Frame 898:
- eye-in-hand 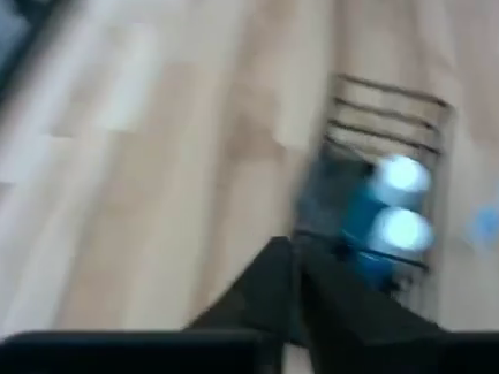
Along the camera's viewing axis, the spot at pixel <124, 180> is 0.296 m out.
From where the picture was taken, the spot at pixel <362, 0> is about 0.404 m away.
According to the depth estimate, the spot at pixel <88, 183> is 0.294 m from the camera.
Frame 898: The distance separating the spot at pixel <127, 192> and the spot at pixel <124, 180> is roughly 0.012 m.
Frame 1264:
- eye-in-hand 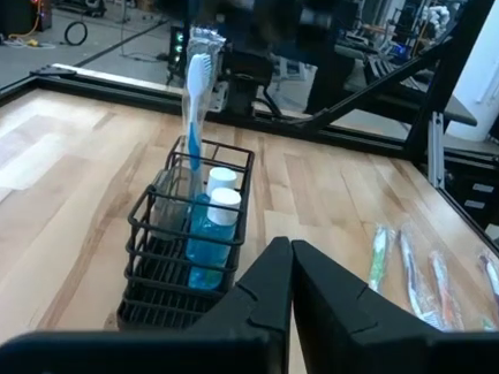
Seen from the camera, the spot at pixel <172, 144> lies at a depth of 0.549 m.
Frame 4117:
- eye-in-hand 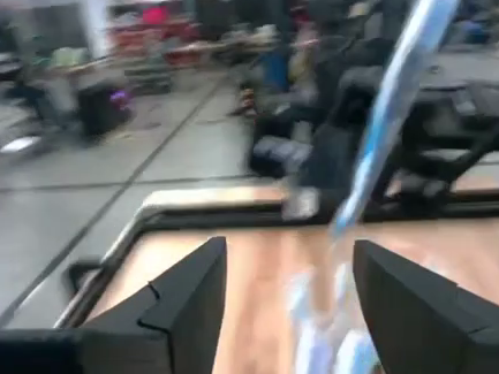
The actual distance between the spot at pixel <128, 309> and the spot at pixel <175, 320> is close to 0.009 m.
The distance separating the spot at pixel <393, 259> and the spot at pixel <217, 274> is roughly 0.042 m.
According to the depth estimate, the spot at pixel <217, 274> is 0.090 m from the camera.
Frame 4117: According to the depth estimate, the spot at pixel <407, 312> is 0.074 m from the camera.
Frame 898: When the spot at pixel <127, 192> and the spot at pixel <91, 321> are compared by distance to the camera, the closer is the spot at pixel <91, 321>.
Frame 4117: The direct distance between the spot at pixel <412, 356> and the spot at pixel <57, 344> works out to 0.066 m.
